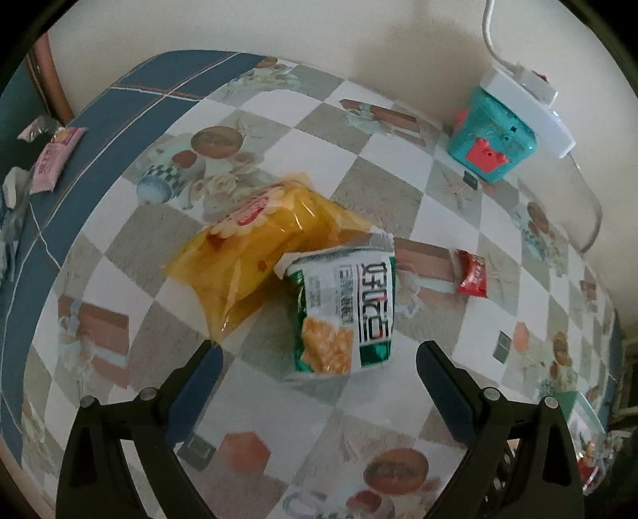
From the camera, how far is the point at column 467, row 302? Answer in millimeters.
166 millimeters
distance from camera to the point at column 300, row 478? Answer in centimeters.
11.3 centimeters
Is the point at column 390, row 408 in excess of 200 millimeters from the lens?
No
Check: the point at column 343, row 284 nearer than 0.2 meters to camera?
Yes
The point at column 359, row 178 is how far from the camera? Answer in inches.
7.3 inches
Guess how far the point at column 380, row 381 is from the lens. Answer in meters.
0.140 meters
